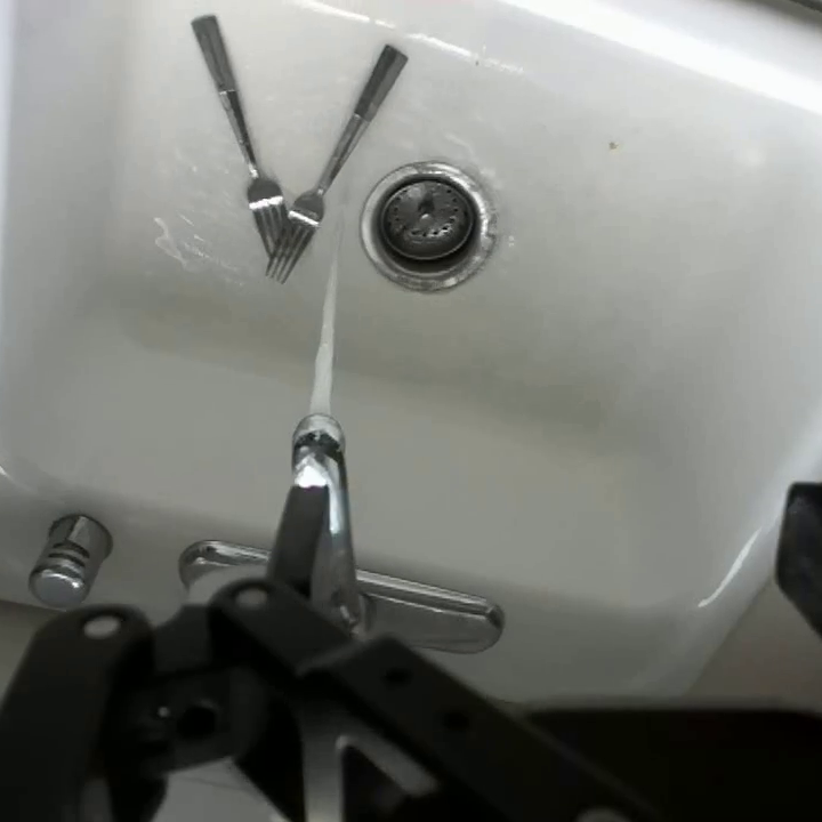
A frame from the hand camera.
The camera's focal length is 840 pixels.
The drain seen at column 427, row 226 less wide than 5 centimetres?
no
